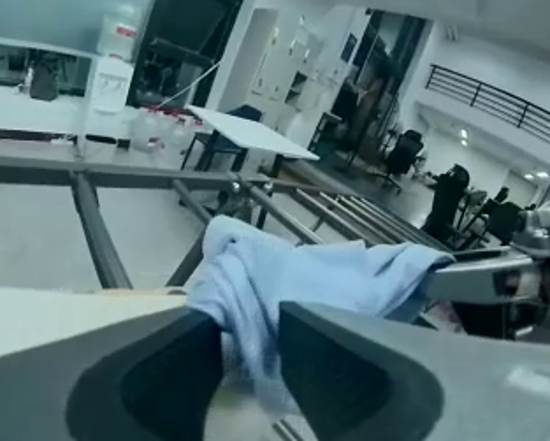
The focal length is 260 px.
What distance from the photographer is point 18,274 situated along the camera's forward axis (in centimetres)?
84.2

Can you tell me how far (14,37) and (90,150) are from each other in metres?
1.261

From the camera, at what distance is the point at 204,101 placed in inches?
114.74

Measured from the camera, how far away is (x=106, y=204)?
150.9cm

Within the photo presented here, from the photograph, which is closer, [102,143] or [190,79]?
[102,143]

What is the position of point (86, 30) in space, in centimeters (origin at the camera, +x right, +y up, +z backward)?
(-167.8, 166.1, -163.2)

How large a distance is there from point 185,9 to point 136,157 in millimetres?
1677

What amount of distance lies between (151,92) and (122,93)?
2.837ft

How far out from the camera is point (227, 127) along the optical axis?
143.2cm

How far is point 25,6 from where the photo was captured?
1137 millimetres

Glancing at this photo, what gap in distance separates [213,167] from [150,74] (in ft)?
4.082

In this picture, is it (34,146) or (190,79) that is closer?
(34,146)

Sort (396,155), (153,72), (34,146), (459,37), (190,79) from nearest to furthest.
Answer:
(34,146)
(153,72)
(190,79)
(396,155)
(459,37)

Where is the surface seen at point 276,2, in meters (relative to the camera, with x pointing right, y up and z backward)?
(0.081, 2.478, -2.416)

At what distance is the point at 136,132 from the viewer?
2.157 meters

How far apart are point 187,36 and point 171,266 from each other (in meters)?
2.499

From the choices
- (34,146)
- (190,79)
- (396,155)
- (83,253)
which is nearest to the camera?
(83,253)

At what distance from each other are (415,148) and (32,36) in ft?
18.306

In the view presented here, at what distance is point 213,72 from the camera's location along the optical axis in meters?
2.770

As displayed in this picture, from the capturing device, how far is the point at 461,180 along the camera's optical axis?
7.054 feet

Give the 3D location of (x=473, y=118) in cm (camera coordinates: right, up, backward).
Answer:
(526.8, 243.0, -582.7)

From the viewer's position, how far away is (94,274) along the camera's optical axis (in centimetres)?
106.7

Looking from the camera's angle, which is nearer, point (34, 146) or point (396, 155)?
point (34, 146)
